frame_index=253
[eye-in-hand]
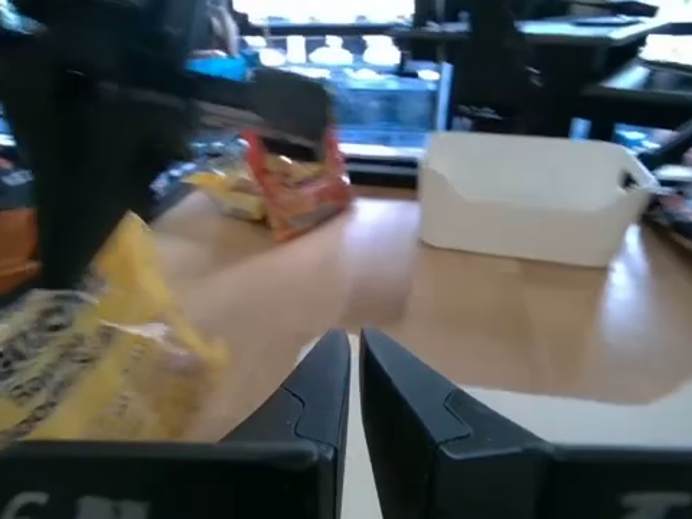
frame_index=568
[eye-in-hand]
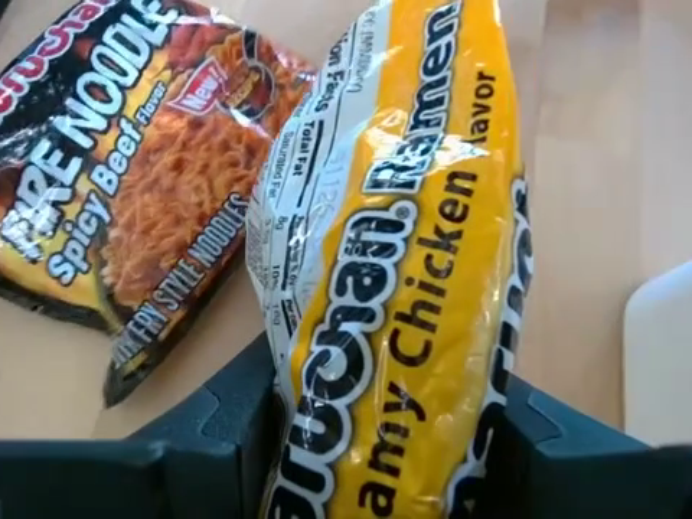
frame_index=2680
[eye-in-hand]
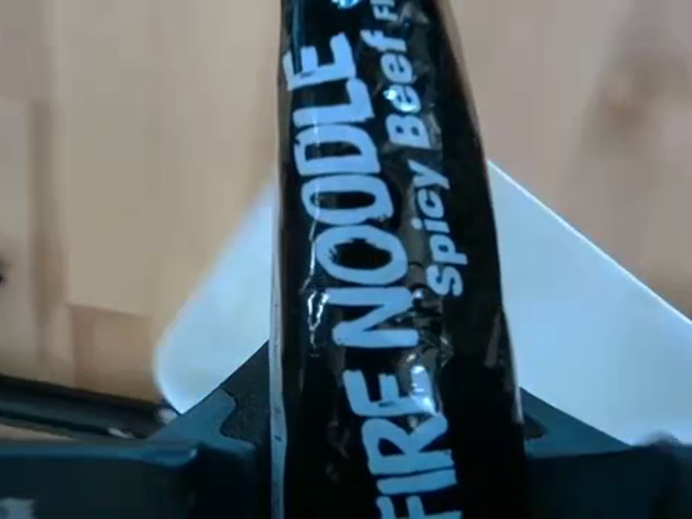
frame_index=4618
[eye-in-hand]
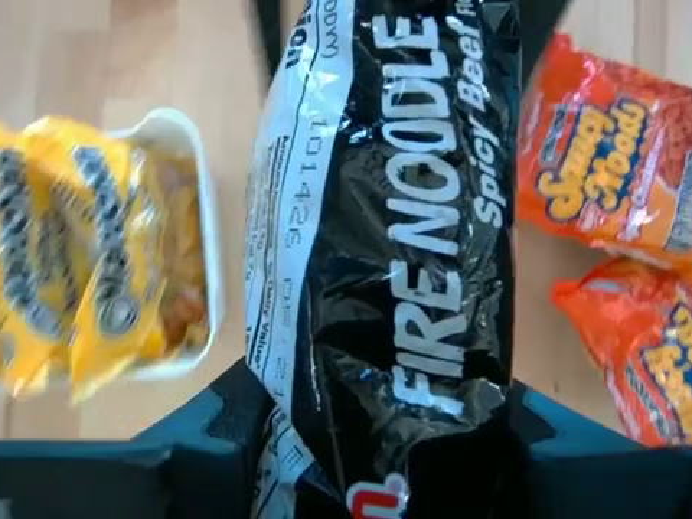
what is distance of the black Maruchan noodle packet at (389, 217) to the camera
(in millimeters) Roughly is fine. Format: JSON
{"estimate_mm": 67}

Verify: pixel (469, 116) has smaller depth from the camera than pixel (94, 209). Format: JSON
{"estimate": true}

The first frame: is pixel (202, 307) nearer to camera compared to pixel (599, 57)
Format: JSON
{"estimate": true}

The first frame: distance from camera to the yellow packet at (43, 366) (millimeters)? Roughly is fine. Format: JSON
{"estimate_mm": 182}

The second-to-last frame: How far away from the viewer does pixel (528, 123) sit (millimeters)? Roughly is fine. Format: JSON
{"estimate_mm": 210}

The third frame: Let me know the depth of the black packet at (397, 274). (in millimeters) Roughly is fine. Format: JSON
{"estimate_mm": 58}

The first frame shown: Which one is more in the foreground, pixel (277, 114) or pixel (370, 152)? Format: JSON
{"estimate": "pixel (277, 114)"}

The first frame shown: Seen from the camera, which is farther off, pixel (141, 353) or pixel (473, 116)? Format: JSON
{"estimate": "pixel (473, 116)"}

